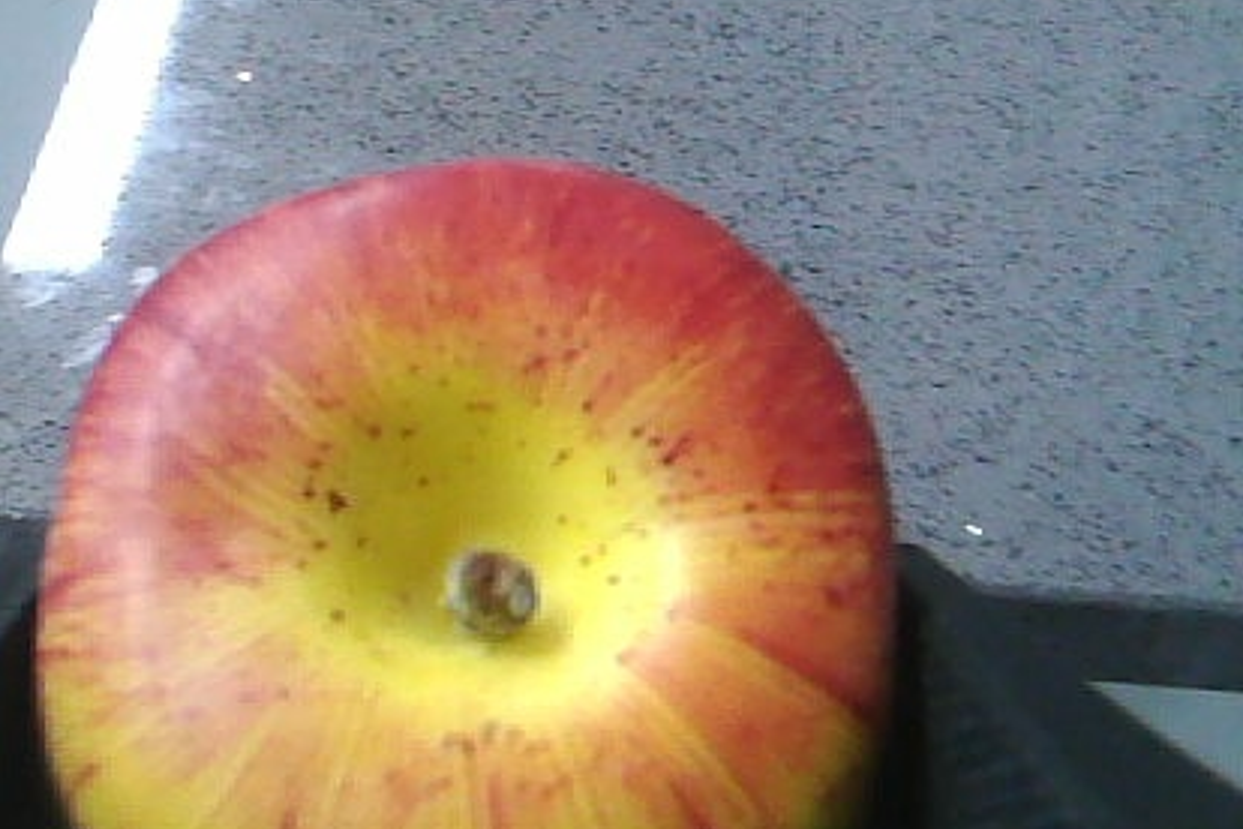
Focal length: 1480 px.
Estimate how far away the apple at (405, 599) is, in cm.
9.9
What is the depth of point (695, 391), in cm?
10.4
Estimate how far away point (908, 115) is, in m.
0.447
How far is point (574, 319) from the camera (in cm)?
10.6
